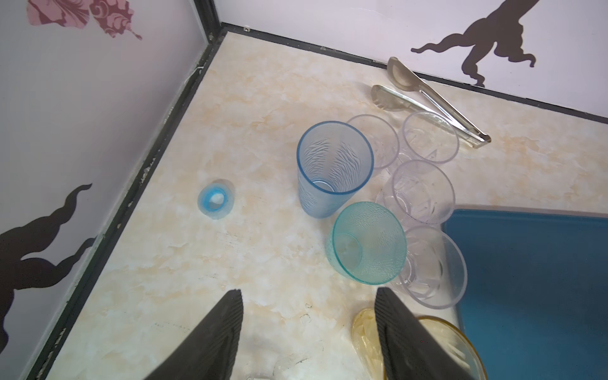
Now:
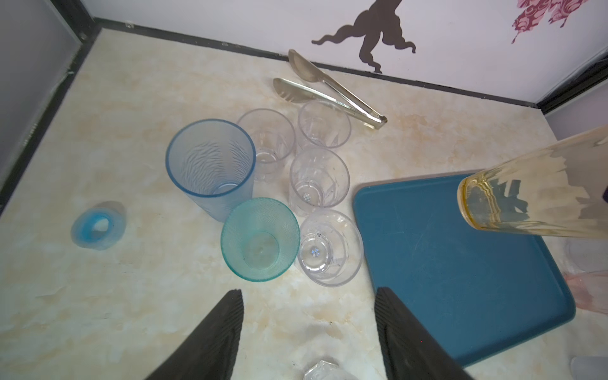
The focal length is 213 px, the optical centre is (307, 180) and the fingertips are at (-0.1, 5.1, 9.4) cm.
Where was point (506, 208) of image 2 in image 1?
out of view
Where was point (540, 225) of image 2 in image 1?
out of view
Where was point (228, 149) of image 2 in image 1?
[335, 150]
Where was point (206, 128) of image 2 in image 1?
[329, 128]
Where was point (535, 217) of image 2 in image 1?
out of view
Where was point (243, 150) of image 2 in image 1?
[352, 153]
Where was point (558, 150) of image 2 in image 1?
out of view
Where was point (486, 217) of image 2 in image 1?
out of view
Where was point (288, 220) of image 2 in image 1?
[389, 230]
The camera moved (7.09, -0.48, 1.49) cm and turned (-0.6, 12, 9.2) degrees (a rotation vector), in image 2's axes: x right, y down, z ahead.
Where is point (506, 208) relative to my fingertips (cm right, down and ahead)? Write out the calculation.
In image 1: out of view, so can't triangulate
Estimated depth ≈ 20.2 cm
Right of the camera ≈ 18.8 cm
Down from the camera ≈ 2.5 cm
Offset = (right, down, depth) − fingertips = (18.8, 2.5, 20.2) − (-0.1, 5.1, 9.4) = (18.9, -2.6, 10.8) cm
Between the fingers? no
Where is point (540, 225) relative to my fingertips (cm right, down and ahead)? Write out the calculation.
In image 1: out of view, so can't triangulate
Estimated depth ≈ 18.2 cm
Right of the camera ≈ 19.9 cm
Down from the camera ≈ 3.6 cm
Offset = (right, down, depth) − fingertips = (19.9, 3.6, 18.2) − (-0.1, 5.1, 9.4) = (20.0, -1.5, 8.8) cm
Between the fingers? no
